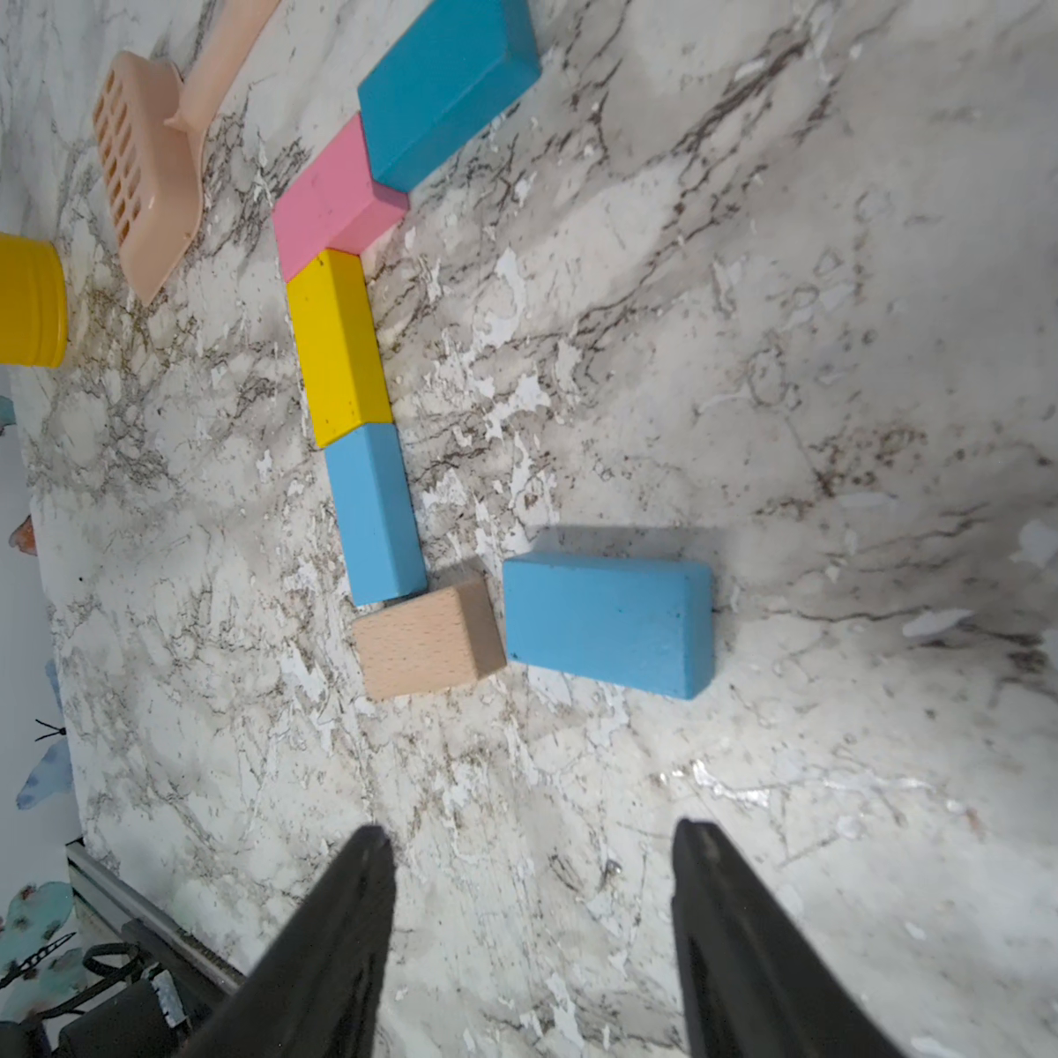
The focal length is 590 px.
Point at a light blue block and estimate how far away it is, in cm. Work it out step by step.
Location: (372, 511)
Endpoints: (357, 428), (392, 599)
Span in the image = sqrt((392 - 357)^2 + (599 - 428)^2) = 175 px
Real span: about 5.8 cm
Distance = focal length * real span / span in the image = 590 * 5.8 / 175 = 19.6 cm
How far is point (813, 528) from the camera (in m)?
0.132
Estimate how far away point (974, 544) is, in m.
0.114
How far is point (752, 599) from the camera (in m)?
0.142
